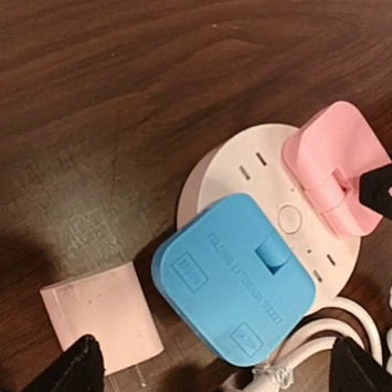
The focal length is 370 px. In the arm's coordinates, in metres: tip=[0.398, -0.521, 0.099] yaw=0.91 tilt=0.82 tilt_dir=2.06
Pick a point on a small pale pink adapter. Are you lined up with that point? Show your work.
Small pale pink adapter: pixel (102, 315)
Where the gripper would land if lowered straight down: (158, 329)
Gap right in the picture ≈ -0.025 m
Gap up in the picture ≈ 0.006 m
Picture right, in the arm's axes = (cos(yaw), sin(yaw)) = (cos(0.91), sin(0.91)) = (0.614, 0.790)
Picture up, in the arm's axes = (-sin(yaw), cos(yaw)) = (-0.790, 0.614)
Move = gap right × picture right + gap up × picture up = -0.025 × (0.614, 0.790) + 0.006 × (-0.790, 0.614) = (-0.020, -0.016) m
New position = tip + move = (0.398, -0.521) + (-0.020, -0.016) = (0.378, -0.537) m
Length of the move = √((-0.020)² + (-0.016)²) = 0.026 m
Lined up (within 0.02 m)? 0.026 ≥ 0.02, so no
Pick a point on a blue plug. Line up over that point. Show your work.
Blue plug: pixel (231, 276)
Where the gripper would land if lowered straight down: (158, 329)
Gap right in the picture ≈ 0.024 m
Gap up in the picture ≈ 0.024 m
Picture right, in the arm's axes = (cos(yaw), sin(yaw)) = (cos(0.91), sin(0.91)) = (0.614, 0.790)
Picture up, in the arm's axes = (-sin(yaw), cos(yaw)) = (-0.790, 0.614)
Move = gap right × picture right + gap up × picture up = 0.024 × (0.614, 0.790) + 0.024 × (-0.790, 0.614) = (-0.004, 0.034) m
New position = tip + move = (0.398, -0.521) + (-0.004, 0.034) = (0.394, -0.487) m
Length of the move = √((-0.004)² + 0.034²) = 0.034 m
Already lined up (within 0.02 m)? 0.034 ≥ 0.02, so no
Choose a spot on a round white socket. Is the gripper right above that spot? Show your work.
Round white socket: pixel (231, 171)
Where the gripper would land if lowered straight down: (158, 329)
Gap right in the picture ≈ 0.031 m
Gap up in the picture ≈ 0.072 m
Picture right, in the arm's axes = (cos(yaw), sin(yaw)) = (cos(0.91), sin(0.91)) = (0.614, 0.790)
Picture up, in the arm's axes = (-sin(yaw), cos(yaw)) = (-0.790, 0.614)
Move = gap right × picture right + gap up × picture up = 0.031 × (0.614, 0.790) + 0.072 × (-0.790, 0.614) = (-0.038, 0.069) m
New position = tip + move = (0.398, -0.521) + (-0.038, 0.069) = (0.360, -0.452) m
Length of the move = √((-0.038)² + 0.069²) = 0.079 m
Lined up (within 0.02 m)? 0.079 ≥ 0.02, so no
